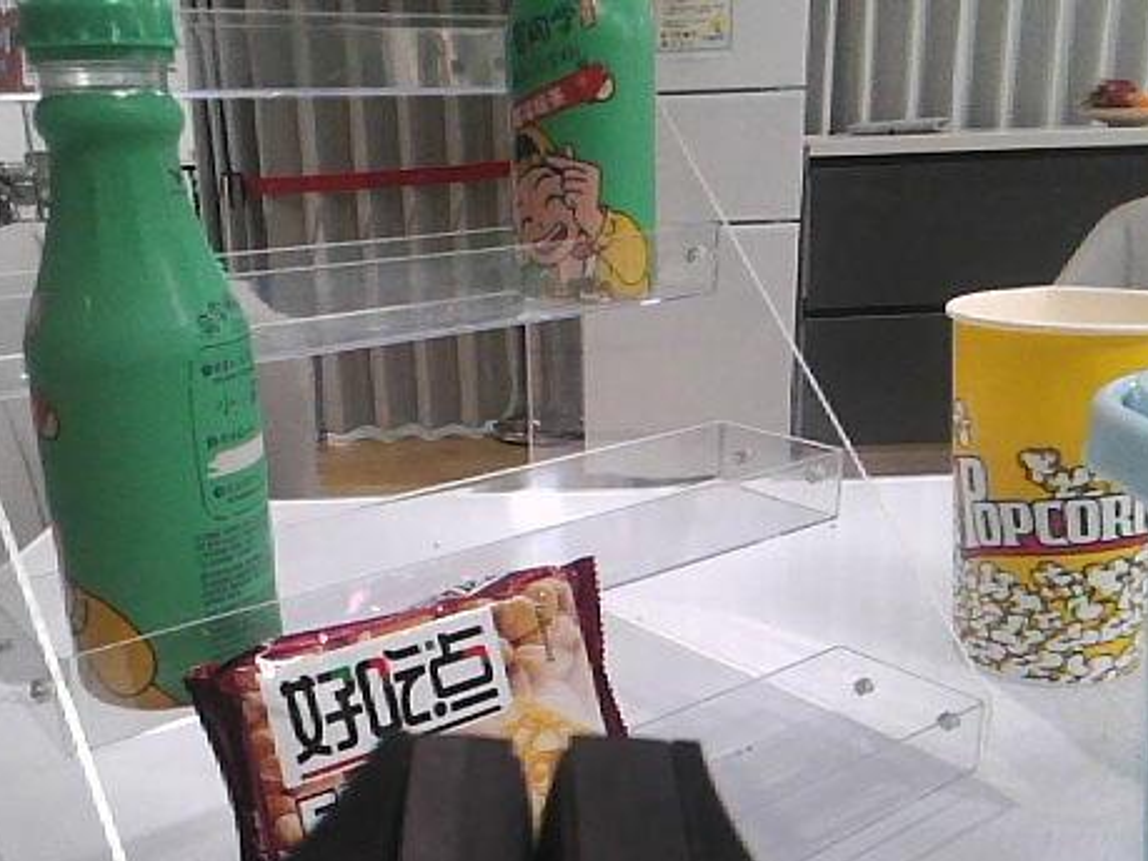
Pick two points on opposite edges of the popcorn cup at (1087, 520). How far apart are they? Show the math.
Physical span ~ 19.5 cm
Edge pixels: (1087, 289), (1087, 682)
Span in pixels = 682 - 289 = 393 px
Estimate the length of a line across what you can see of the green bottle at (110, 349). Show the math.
Physical span ~ 6.4 cm
Edge pixels: (26, 363), (248, 328)
Span in pixels = sqrt((248 - 26)**2 + (363 - 328)**2) = 225 px
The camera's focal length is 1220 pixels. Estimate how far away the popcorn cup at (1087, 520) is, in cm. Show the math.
Distance from the camera = focal length * physical span / span in pixels = 1220 * 19.5 / 393 = 60.5 cm
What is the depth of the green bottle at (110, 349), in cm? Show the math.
Distance from the camera = focal length * physical span / span in pixels = 1220 * 6.4 / 225 = 34.7 cm
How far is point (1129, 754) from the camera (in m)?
0.53
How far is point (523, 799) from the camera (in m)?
0.10
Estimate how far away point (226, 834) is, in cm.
50.0
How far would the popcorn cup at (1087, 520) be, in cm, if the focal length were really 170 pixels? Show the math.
Distance from the camera = focal length * physical span / span in pixels = 170 * 19.5 / 393 = 8.4 cm
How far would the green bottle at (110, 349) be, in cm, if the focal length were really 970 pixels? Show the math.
Distance from the camera = focal length * physical span / span in pixels = 970 * 6.4 / 225 = 27.6 cm
